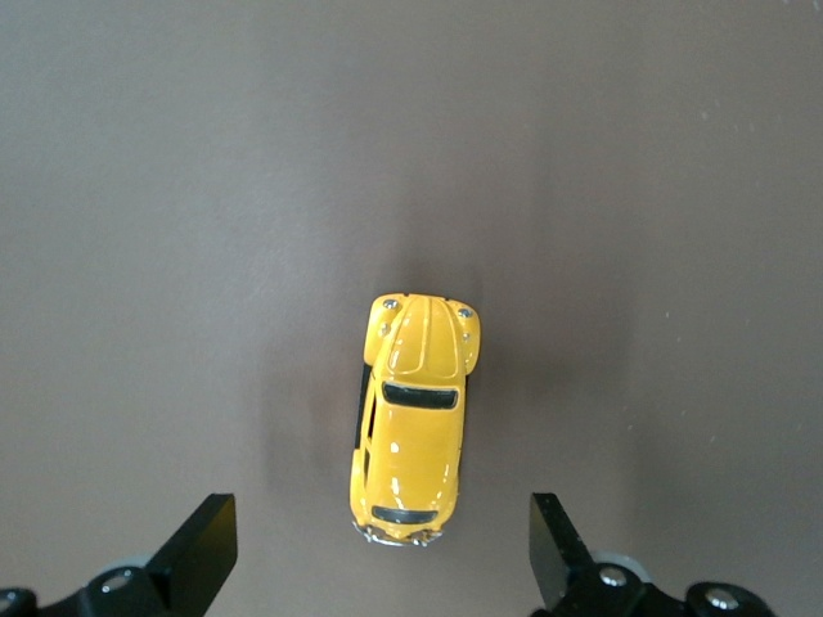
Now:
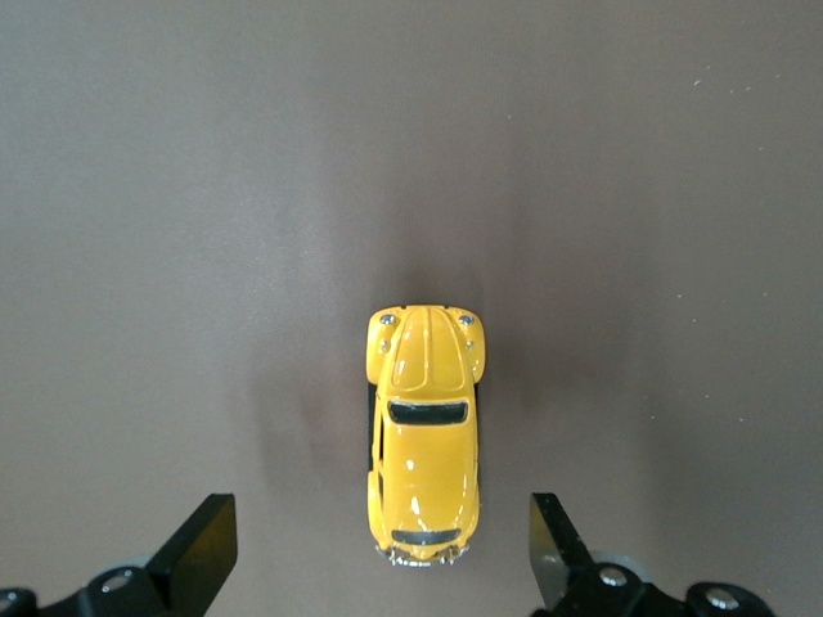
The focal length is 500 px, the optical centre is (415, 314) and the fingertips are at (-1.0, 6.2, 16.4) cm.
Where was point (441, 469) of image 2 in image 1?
[425, 453]
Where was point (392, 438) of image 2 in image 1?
[382, 417]
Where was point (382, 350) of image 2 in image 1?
[382, 333]
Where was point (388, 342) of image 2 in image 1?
[389, 326]
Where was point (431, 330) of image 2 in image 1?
[430, 319]
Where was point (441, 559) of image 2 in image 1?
[414, 541]
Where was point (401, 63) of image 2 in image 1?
[433, 61]
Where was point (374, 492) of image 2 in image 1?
[359, 470]
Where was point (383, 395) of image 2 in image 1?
[379, 375]
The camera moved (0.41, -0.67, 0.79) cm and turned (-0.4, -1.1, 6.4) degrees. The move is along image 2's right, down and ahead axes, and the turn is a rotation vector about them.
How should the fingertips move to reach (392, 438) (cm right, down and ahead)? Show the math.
In image 1: (382, 417)
Lens distortion: small
Without the rotation = (382, 417) rotated by (0.4, 1.1, -6.4) degrees = (403, 416)
Disparity in y = 416 − 438 = -22 px
Pixels from centre = 416 − 314 = 102 px
Depth = (focal length × move down − pixels from centre × move ahead) ÷ disparity = (500 × (-0.67) − 102 × 0.79) ÷ (-22) = (-335 − 80.58) ÷ (-22) = -415.58 ÷ (-22) = 18.9 cm
Right of the camera = (x − centre x) × depth ÷ focal length = (392 − 415) × 18.9 ÷ 500 = -0.9 cm
Down from the camera = (y − centre y) × depth ÷ focal length = (438 − 314) × 18.9 ÷ 500 = 4.7 cm
From the fingertips = (right, down, depth) − fingertips = (-0.9, 4.7, 18.9) − (-1.0, 6.2, 16.4) = (0.1, -1.5, 2.5) cm
Between the fingers? no
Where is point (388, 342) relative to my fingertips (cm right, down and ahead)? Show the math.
In image 1: (389, 326)
Lens distortion: small
Without the rotation = (389, 326) rotated by (0.4, 1.1, -6.4) degrees = (400, 325)
Disparity in y = 325 − 342 = -17 px
Pixels from centre = 325 − 314 = 11 px
Depth = (focal length × move down − pixels from centre × move ahead) ÷ disparity = (500 × (-0.67) − 11 × 0.79) ÷ (-17) = (-335 − 8.69) ÷ (-17) = -343.69 ÷ (-17) = 20.2 cm
Right of the camera = (x − centre x) × depth ÷ focal length = (388 − 415) × 20.2 ÷ 500 = -1.1 cm
Down from the camera = (y − centre y) × depth ÷ focal length = (342 − 314) × 20.2 ÷ 500 = 1.1 cm
From the fingertips = (right, down, depth) − fingertips = (-1.1, 1.1, 20.2) − (-1.0, 6.2, 16.4) = (-0.1, -5.1, 3.8) cm
Between the fingers? no
